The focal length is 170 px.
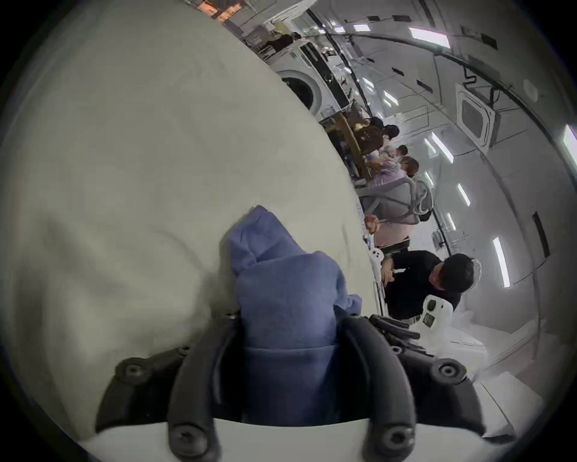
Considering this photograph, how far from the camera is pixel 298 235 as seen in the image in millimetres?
198

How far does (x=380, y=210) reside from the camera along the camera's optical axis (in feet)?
4.24

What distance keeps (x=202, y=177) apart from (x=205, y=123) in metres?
0.06

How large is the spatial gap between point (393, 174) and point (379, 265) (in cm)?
108.6

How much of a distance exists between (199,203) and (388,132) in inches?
125.26

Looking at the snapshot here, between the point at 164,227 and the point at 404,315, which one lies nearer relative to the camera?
the point at 164,227

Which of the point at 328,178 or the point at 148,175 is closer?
the point at 148,175

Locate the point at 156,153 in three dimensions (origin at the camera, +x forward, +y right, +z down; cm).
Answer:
(7.7, -8.0, -4.7)

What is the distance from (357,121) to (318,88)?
600 millimetres

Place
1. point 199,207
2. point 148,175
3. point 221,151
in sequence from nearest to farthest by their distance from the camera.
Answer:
point 148,175, point 199,207, point 221,151

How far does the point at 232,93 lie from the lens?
17.6 cm

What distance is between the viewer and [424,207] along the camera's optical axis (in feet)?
3.48

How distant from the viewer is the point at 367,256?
575mm

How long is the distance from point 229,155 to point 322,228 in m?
0.19

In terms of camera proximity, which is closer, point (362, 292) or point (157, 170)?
point (157, 170)

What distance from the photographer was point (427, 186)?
100.1 cm

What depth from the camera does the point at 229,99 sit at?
164mm

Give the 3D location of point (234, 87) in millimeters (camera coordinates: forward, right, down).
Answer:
(189, -81, -217)

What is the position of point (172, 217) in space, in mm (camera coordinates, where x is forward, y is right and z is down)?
(79, -64, -8)

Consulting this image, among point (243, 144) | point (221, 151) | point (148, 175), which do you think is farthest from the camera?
point (243, 144)

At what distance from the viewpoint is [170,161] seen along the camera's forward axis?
85 mm

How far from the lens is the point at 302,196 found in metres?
0.25

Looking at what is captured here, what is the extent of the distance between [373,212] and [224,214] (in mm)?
1444
